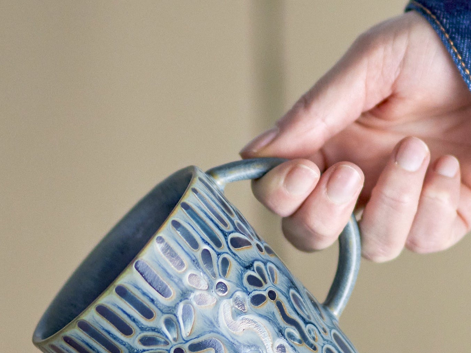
Q1. How wide must the gripper open to fit around the mug handle? [inches] Digits only.
A1. 1.4

Q2. Camera distance of the ceramic mug at (212,332)? [inches] Digits only.
A2. 13.2

Q3. distance from the mug handle at (345,237) to the ceramic mug at (212,332)? [inches] Digits only.
A3. 3.6

